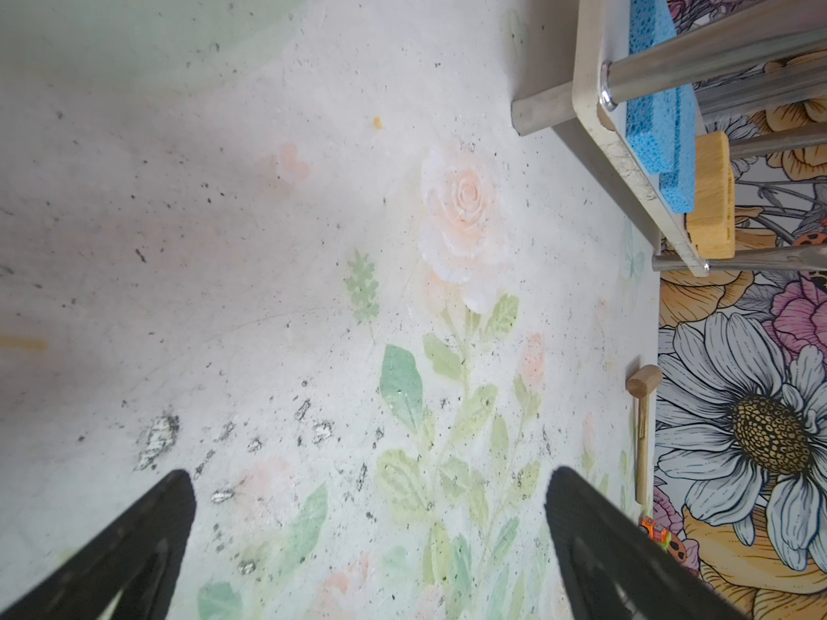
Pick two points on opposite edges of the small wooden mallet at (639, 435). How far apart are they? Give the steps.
Physical span ≈ 17.0 cm
Edge pixels: (635, 489), (645, 365)
Span in pixels = √((645 - 635)² + (489 - 365)²) = 124 px
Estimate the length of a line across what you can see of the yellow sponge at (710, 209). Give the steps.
Physical span ≈ 14.5 cm
Edge pixels: (710, 133), (710, 257)
Span in pixels = 257 - 133 = 124 px
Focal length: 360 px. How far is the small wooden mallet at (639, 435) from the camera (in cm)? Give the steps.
Depth = focal length · physical span / span in pixels = 360 · 17.0 / 124 = 49.4 cm
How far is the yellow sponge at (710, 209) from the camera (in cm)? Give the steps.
Depth = focal length · physical span / span in pixels = 360 · 14.5 / 124 = 42.1 cm
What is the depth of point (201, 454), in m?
0.137
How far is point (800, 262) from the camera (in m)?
0.477
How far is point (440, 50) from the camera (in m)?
0.232
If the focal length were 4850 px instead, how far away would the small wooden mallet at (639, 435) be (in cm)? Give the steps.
Depth = focal length · physical span / span in pixels = 4850 · 17.0 / 124 = 664.9 cm
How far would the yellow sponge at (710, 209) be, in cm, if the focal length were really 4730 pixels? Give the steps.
Depth = focal length · physical span / span in pixels = 4730 · 14.5 / 124 = 553.1 cm
